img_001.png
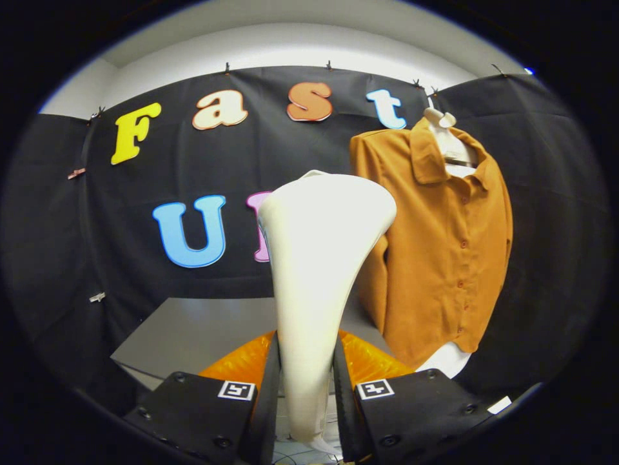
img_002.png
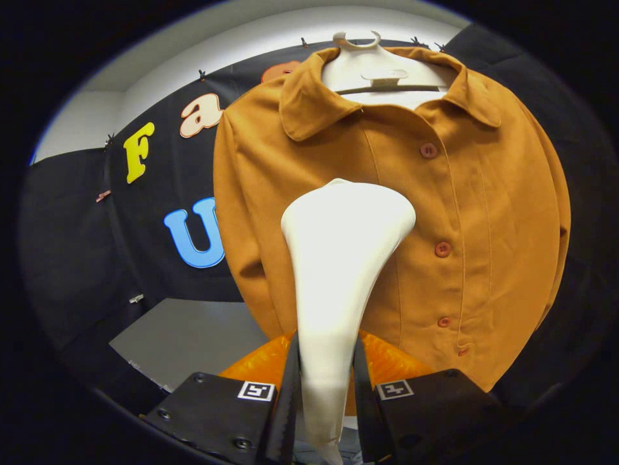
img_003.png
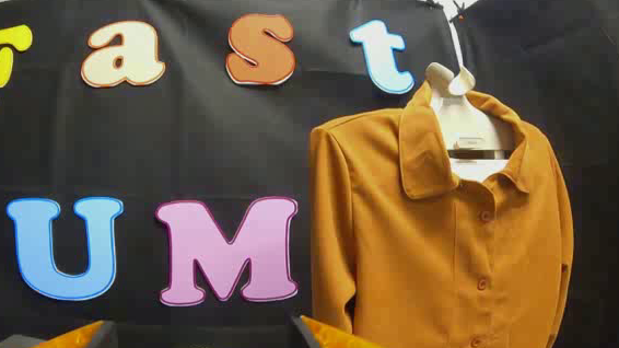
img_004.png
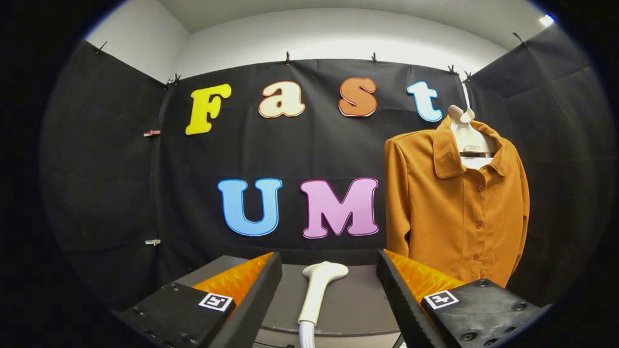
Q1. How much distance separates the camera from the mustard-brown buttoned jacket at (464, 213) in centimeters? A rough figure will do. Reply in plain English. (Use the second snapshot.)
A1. 16 cm or so.

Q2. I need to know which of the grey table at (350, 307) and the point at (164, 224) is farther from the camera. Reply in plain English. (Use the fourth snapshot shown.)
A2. It's the point at (164, 224).

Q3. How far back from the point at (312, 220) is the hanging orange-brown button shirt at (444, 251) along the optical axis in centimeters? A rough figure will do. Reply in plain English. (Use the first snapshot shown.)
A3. 23 cm farther.

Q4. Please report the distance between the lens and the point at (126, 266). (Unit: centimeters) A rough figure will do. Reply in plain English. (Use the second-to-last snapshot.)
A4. It's about 78 cm away.

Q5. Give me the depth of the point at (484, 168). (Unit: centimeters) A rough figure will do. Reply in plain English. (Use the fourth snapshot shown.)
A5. It's about 33 cm away.

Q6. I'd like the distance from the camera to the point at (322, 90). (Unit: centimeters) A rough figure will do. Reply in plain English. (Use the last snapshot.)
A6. That's 95 cm.

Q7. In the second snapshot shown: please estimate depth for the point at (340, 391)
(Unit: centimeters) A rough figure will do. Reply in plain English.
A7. 9 cm.

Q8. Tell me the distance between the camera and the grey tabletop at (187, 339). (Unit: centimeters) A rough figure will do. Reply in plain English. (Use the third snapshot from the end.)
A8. Roughly 33 cm from the viewpoint.

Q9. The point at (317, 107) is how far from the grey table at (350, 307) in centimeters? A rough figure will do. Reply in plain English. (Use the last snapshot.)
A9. approx 94 cm

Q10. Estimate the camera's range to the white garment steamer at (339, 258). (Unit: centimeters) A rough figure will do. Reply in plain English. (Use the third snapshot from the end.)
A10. It's 12 cm away.

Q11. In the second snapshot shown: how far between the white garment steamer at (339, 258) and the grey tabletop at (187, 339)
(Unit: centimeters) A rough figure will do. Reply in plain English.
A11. 42 cm

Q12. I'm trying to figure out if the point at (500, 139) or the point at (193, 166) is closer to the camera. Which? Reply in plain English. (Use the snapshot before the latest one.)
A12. The point at (500, 139) is closer to the camera.

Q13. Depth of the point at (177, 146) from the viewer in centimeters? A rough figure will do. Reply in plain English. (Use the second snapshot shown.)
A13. 74 cm, roughly.

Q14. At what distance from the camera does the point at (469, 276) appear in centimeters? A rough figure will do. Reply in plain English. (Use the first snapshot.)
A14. Looks like 36 cm.

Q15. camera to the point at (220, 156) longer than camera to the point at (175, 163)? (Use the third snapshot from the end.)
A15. no

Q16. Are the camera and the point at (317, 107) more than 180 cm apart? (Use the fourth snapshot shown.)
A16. no

